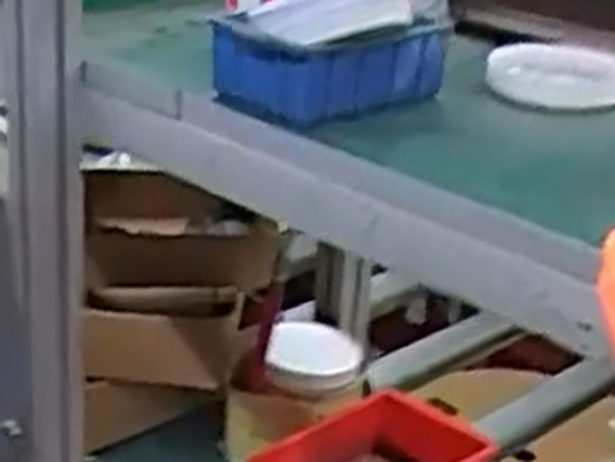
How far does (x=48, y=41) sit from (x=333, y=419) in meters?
0.40

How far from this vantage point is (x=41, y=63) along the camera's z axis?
1.05m

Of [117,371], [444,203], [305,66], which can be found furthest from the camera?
[117,371]

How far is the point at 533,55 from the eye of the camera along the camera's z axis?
0.94m

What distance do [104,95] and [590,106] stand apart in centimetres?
33.8

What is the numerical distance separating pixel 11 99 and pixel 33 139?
5.3cm

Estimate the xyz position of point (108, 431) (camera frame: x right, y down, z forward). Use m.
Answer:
(-0.177, 0.179, 1.169)

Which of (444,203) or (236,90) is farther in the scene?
(236,90)

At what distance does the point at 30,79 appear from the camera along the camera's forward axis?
106.9 cm

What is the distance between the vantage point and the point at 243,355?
3.740 ft

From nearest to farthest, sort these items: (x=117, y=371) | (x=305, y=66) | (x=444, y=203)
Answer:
(x=444, y=203)
(x=305, y=66)
(x=117, y=371)

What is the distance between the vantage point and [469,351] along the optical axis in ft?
4.74

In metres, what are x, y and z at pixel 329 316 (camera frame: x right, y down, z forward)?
(0.021, 0.082, 1.252)

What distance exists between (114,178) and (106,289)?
0.13 m

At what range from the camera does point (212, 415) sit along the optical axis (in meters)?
1.17

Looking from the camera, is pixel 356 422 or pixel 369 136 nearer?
pixel 369 136

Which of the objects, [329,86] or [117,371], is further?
[117,371]

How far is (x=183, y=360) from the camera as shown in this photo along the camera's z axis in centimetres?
112.5

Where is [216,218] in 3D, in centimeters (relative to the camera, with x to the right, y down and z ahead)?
(-8.5, -1.2, 123.1)

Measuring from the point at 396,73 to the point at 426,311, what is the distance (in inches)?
29.92

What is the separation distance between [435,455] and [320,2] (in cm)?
48.3

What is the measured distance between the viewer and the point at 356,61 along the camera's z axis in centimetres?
81.4

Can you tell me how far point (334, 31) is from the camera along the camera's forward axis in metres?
0.81
